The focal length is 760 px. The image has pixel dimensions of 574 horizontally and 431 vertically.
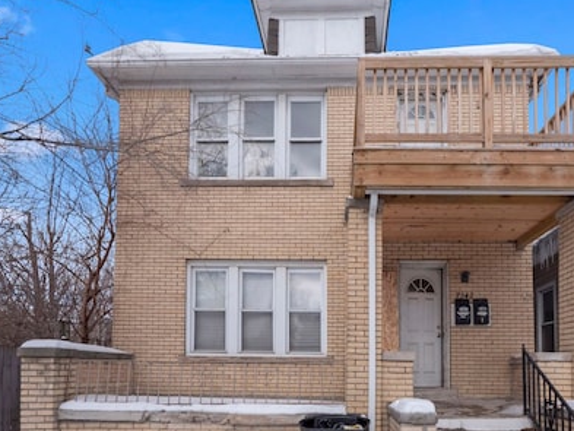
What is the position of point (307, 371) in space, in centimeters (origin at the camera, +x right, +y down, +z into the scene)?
(31, 238, 1146)

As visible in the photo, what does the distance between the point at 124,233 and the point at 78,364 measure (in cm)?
297

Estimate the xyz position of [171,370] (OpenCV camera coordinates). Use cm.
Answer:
(-176, 237, 1172)

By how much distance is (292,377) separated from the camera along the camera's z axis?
11449mm

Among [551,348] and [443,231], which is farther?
[551,348]

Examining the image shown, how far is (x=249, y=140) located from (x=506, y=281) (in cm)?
466

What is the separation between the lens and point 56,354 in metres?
8.91

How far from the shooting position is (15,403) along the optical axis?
35.5ft

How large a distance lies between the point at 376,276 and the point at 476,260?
3.71m

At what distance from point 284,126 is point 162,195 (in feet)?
7.24

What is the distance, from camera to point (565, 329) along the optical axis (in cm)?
872

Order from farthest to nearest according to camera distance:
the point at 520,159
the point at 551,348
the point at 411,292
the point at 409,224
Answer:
the point at 551,348, the point at 411,292, the point at 409,224, the point at 520,159

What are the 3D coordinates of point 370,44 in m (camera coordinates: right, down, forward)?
(1.58, -3.23, 14.26)

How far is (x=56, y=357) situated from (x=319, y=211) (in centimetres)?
456

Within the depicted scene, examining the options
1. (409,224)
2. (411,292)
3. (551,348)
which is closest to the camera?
(409,224)

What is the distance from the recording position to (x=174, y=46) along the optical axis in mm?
14215

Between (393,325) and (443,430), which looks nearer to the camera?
(443,430)

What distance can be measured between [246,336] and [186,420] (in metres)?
3.18

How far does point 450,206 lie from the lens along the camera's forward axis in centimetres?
900

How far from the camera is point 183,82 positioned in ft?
40.2

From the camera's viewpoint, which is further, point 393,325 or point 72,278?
point 72,278

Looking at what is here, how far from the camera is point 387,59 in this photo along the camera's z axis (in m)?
8.27

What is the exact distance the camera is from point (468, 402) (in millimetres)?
10459
